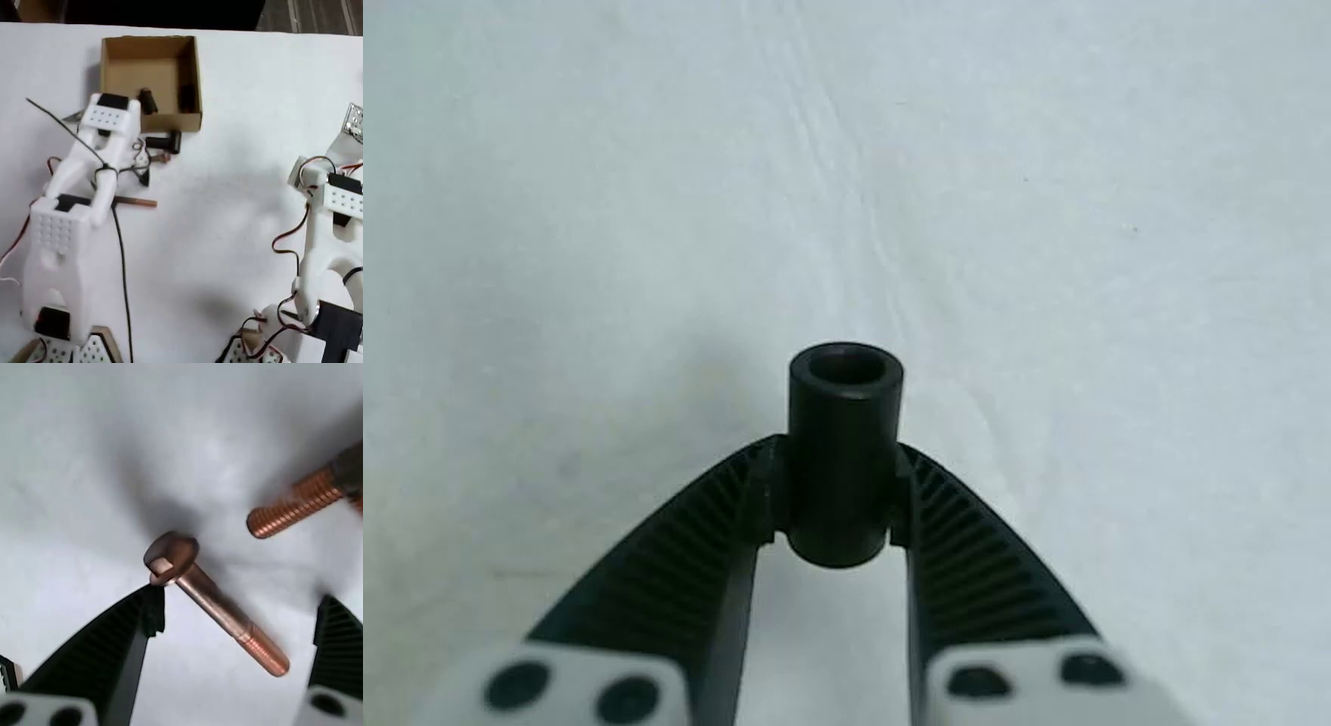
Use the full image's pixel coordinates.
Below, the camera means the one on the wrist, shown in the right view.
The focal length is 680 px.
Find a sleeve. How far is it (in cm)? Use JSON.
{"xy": [843, 433], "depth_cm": 11.3}
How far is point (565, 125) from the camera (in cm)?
18.9
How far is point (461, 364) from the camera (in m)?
0.185
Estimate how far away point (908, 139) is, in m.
0.180
